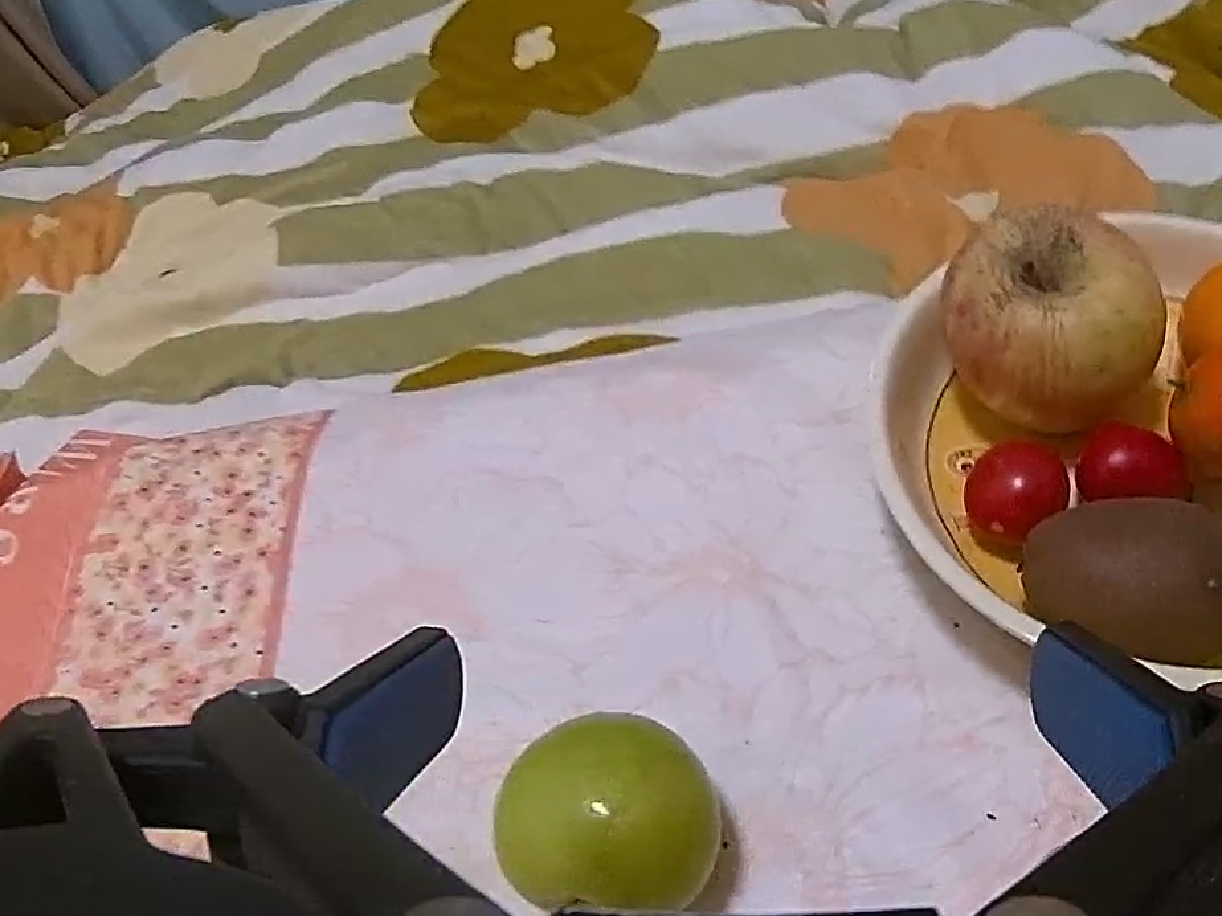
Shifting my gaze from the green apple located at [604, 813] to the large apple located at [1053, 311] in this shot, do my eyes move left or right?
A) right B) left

A)

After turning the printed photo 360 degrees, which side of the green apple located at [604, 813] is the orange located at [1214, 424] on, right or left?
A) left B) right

B)

